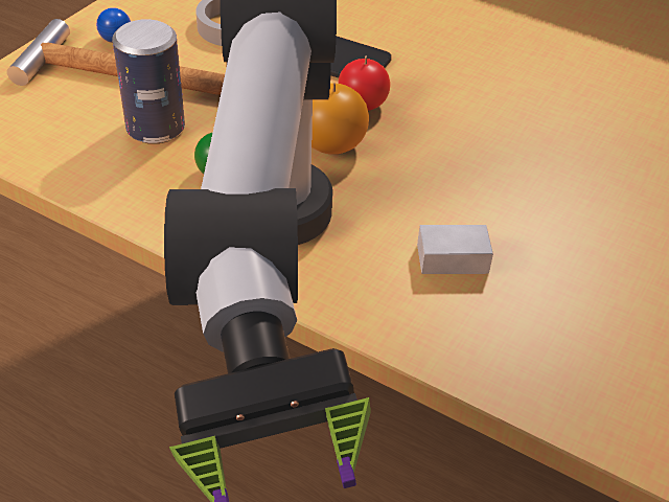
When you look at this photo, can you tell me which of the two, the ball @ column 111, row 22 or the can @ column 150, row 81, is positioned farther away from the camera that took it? the ball
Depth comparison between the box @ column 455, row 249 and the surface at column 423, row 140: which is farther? the surface at column 423, row 140
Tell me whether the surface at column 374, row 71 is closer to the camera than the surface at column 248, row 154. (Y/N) N
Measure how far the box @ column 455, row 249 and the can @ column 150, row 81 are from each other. 36.5 cm
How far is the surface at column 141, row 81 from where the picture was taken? 98.4 cm
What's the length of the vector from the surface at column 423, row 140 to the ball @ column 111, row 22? 41.6 cm
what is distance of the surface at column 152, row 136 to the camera 103.5 cm
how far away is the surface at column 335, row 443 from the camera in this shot 56.6 cm
